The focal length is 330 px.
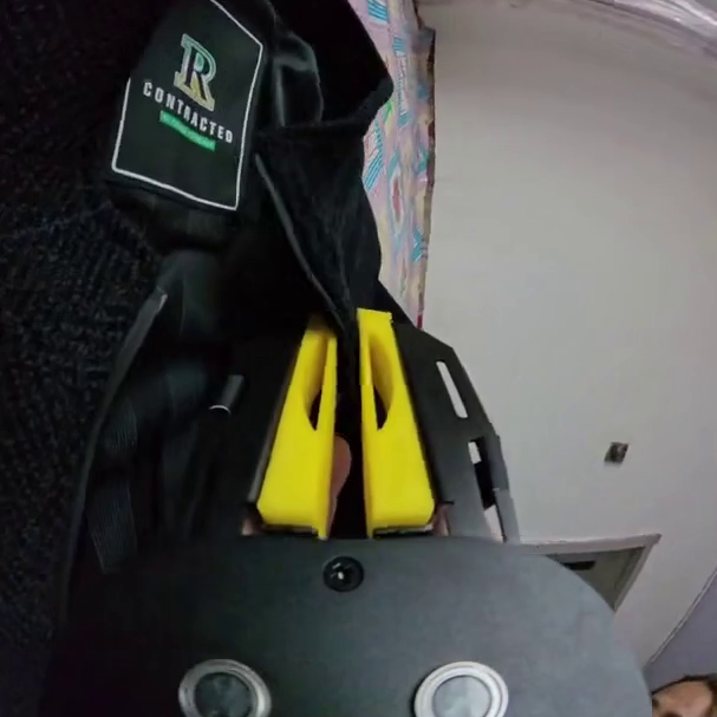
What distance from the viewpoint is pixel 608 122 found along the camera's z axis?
77.3 centimetres

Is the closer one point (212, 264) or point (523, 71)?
point (212, 264)

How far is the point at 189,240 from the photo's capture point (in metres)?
0.102

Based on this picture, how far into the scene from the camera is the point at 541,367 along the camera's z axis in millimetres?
1042

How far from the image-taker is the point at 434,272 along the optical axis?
1.075 meters

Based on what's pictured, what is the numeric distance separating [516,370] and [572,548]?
0.872 meters

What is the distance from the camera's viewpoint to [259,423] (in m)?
0.080

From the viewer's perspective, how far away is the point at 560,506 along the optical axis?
1121 mm

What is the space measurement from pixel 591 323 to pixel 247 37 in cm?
121.0

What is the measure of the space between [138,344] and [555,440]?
1302mm

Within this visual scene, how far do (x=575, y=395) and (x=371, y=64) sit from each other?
47.86 inches

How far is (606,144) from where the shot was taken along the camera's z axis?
80.2 centimetres

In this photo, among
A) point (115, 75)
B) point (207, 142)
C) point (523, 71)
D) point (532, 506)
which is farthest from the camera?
point (532, 506)

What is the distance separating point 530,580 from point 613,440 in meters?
1.372

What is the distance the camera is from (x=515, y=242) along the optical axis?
3.213ft

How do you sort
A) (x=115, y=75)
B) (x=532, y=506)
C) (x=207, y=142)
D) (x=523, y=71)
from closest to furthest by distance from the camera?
(x=115, y=75) < (x=207, y=142) < (x=523, y=71) < (x=532, y=506)

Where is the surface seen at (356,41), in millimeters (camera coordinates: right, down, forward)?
(-1, -156, 117)

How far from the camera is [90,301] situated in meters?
0.065

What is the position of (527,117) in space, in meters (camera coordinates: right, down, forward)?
(0.590, -0.808, 0.859)

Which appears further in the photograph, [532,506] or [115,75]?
[532,506]

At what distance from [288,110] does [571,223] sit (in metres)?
1.129

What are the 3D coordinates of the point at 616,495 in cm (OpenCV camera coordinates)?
(103.3, 58.5, 105.5)

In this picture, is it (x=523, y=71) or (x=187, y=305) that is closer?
(x=187, y=305)
